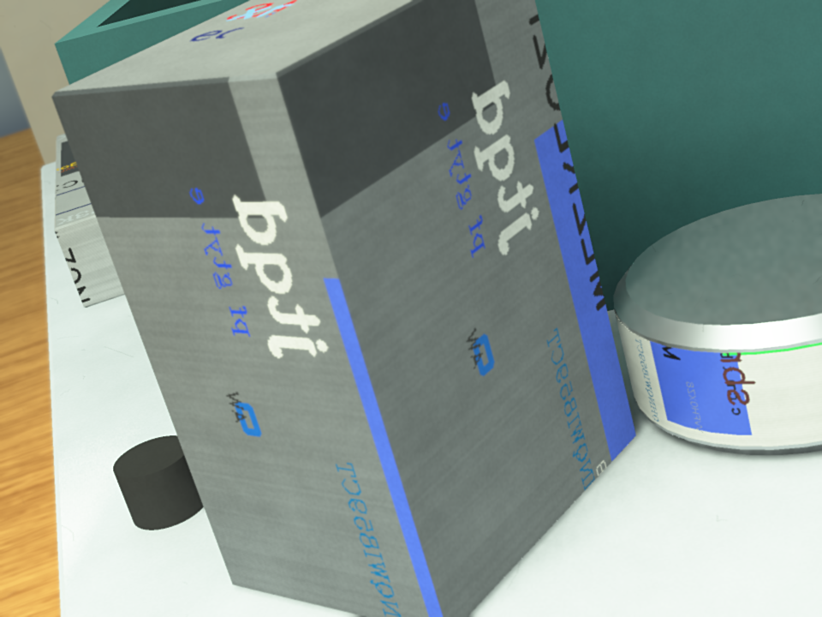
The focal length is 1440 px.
viewer distance to the cap at [157, 483]: 0.384 m
the surface at [318, 121] camera range: 0.271 m
the surface at [601, 242] z distance from camera: 0.433 m
extra depth of the surface at [765, 108] over the surface at [313, 578]: 0.082 m
depth of the surface at [515, 608]: 0.314 m
the surface at [211, 373] depth value: 0.317 m
